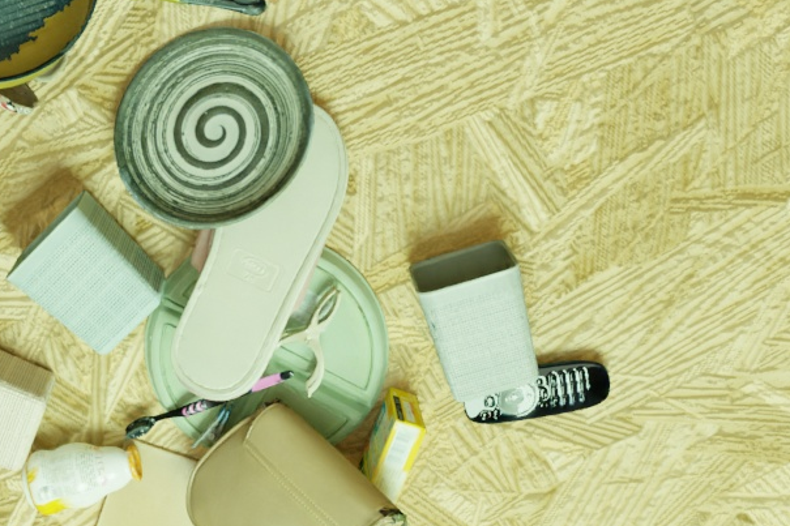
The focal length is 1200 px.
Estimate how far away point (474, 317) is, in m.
1.02
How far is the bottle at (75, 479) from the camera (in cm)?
113.5
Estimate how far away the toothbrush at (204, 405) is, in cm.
109.4
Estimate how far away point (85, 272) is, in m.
1.02
